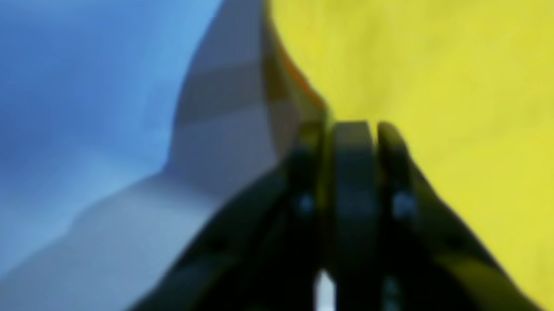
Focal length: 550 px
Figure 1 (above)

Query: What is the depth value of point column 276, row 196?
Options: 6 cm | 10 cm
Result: 10 cm
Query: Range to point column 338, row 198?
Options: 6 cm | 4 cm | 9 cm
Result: 9 cm
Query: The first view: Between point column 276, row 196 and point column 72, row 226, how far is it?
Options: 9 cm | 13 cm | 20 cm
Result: 9 cm
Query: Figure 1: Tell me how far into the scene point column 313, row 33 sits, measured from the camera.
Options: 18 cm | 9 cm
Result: 18 cm
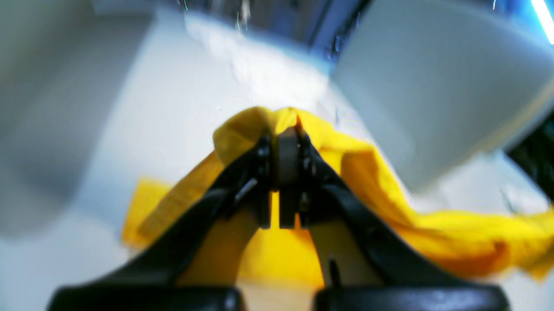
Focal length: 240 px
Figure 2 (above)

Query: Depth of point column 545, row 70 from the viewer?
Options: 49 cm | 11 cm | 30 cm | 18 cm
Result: 49 cm
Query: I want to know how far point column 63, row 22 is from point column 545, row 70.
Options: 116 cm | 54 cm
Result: 116 cm
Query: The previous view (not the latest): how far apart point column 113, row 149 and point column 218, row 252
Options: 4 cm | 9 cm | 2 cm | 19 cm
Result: 9 cm
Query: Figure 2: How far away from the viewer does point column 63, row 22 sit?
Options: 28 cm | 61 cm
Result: 61 cm
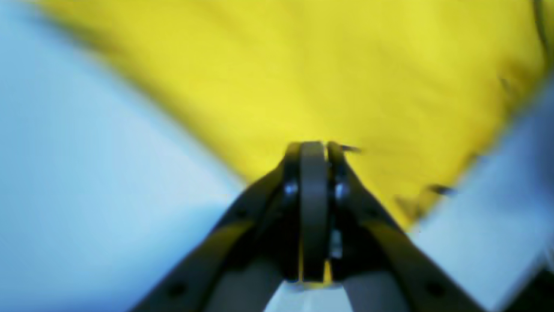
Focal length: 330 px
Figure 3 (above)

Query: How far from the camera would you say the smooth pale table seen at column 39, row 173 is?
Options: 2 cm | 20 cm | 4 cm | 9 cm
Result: 20 cm
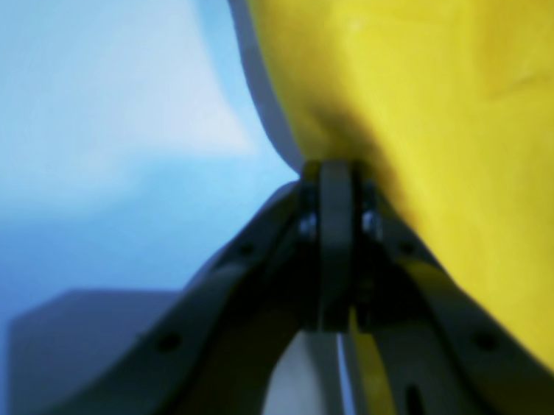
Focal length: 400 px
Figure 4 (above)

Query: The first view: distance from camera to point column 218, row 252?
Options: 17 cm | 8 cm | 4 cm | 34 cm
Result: 8 cm
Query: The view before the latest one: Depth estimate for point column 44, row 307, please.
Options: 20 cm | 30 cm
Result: 20 cm
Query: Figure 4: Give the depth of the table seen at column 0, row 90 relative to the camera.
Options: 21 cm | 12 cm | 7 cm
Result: 12 cm
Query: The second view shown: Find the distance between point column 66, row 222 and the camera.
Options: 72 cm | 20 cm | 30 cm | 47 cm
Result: 30 cm
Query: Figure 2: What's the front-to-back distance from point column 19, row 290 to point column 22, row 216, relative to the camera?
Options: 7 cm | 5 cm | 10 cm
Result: 5 cm
